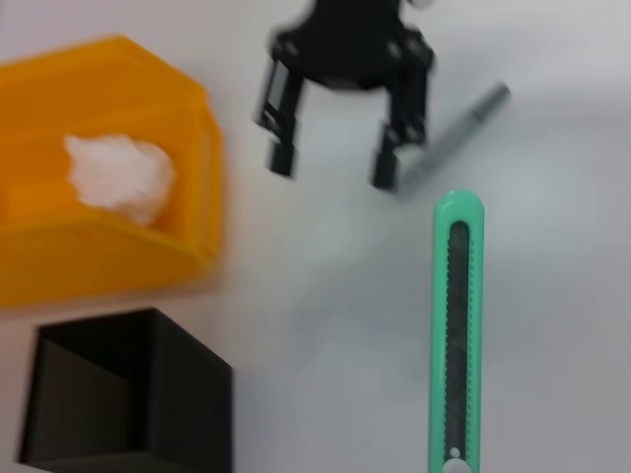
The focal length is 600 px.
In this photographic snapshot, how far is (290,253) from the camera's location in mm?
431

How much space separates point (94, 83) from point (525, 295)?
1.057 ft

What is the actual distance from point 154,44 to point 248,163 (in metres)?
0.183

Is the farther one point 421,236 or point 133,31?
point 133,31

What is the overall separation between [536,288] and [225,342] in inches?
8.12

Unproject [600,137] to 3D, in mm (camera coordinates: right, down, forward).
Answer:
(197, -69, 410)

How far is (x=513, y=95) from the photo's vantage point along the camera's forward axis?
17.47 inches

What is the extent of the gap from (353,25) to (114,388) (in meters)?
0.257

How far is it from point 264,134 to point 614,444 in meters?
0.323

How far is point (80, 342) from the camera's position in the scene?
1.108 feet

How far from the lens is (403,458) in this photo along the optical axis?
35.0cm

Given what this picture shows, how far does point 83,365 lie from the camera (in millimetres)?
353

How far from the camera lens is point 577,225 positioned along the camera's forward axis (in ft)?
1.271

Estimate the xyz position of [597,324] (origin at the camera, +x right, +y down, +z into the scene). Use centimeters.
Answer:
(17.0, 5.0, 35.7)

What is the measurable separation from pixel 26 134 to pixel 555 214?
1.278 ft

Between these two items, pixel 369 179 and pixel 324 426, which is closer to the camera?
pixel 324 426

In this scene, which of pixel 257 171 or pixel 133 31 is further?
pixel 133 31

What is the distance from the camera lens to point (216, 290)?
0.433 m

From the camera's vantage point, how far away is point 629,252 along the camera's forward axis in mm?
371

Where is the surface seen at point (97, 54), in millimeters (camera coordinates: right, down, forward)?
(-141, -123, 403)

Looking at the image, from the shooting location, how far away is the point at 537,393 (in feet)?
1.142

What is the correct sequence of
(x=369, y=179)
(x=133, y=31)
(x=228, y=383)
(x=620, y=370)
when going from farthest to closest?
(x=133, y=31)
(x=369, y=179)
(x=228, y=383)
(x=620, y=370)

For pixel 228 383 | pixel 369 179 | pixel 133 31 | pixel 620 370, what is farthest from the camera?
pixel 133 31
